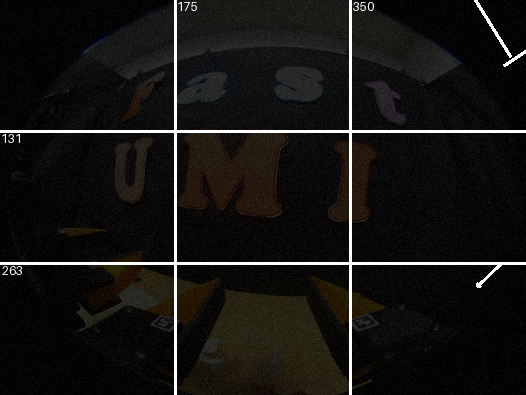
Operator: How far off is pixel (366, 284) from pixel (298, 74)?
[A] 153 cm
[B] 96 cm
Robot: [B]
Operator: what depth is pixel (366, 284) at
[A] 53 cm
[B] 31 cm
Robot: [A]
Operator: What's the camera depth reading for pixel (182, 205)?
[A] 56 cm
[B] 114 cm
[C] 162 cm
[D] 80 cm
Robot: [A]
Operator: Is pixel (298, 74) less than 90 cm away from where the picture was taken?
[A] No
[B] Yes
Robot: [B]
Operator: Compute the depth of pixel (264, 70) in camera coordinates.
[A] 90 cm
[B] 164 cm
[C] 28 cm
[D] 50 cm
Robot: [D]
